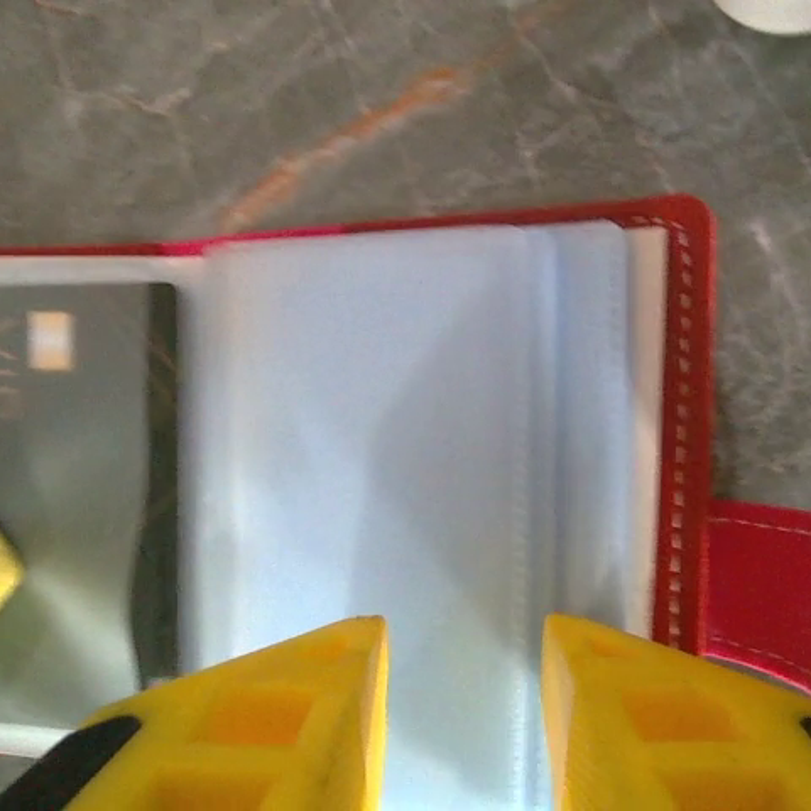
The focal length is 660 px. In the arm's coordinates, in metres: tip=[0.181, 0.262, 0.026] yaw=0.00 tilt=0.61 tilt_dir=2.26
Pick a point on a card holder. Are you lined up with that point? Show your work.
Card holder: pixel (409, 423)
Going straight down, the gripper lands at: (477, 641)
Gap right in the image ≈ -0.010 m
Gap up in the image ≈ 0.031 m
Image right, in the arm's axes = (cos(yaw), sin(yaw)) = (cos(0.00), sin(0.00)) = (1.000, 0.000)
Image up, in the arm's axes = (-sin(yaw), cos(yaw)) = (0.000, 1.000)
Move = gap right * image right + gap up * image up = -0.010 * (1.000, 0.000) + 0.031 * (0.000, 1.000) = (-0.010, 0.031) m
New position = tip + move = (0.181, 0.262) + (-0.010, 0.031) = (0.171, 0.293) m
Length of the move = sqrt((-0.010)^2 + 0.031^2) = 0.033 m
Lined up (within 0.02 m)? 0.033 >= 0.02, so no
